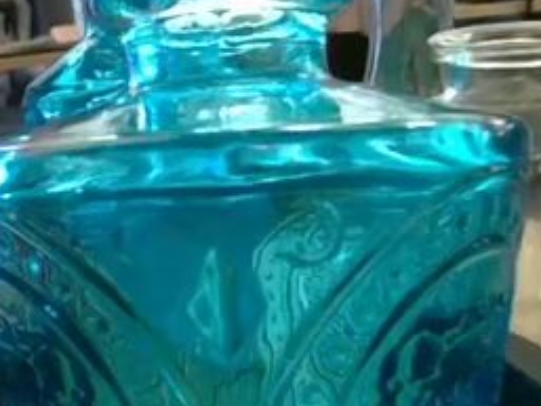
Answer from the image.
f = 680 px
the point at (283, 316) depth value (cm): 6.1
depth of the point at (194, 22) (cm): 7.6
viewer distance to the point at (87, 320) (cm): 6.1
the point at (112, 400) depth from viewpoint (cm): 6.4
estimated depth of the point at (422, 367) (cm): 6.7
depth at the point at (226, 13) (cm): 7.6
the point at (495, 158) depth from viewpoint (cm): 6.4
